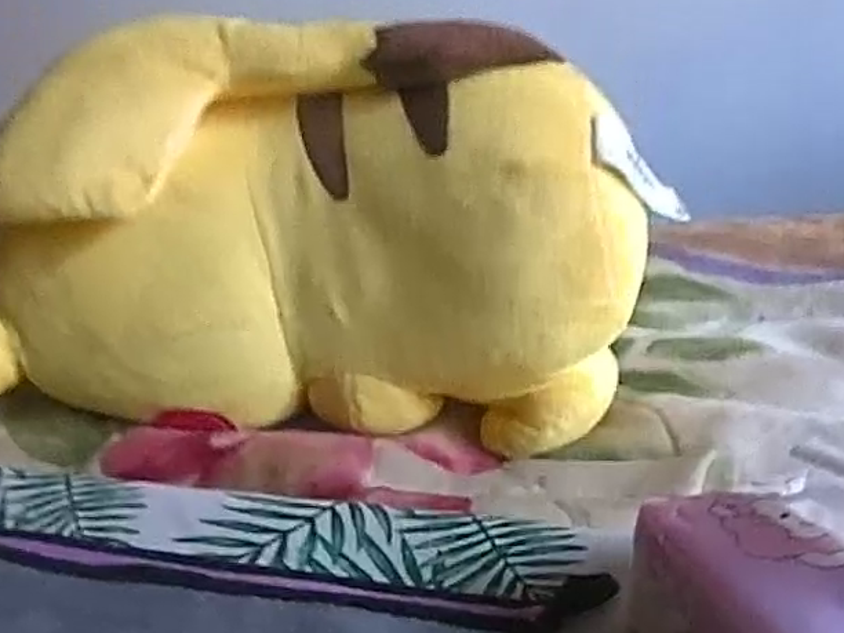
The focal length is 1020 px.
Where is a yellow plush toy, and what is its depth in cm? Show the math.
Position in the image: (364, 222)
Edge pixels: (220, 414), (221, 20)
Apparent size = sqrt((221 - 220)**2 + (414 - 20)**2) = 394 px
Real size ~ 21.4 cm
Depth = focal length * real size / apparent size = 1020 * 21.4 / 394 = 55.4 cm
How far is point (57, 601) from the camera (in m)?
0.385
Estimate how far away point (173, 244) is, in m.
0.514
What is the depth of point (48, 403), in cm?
56.8
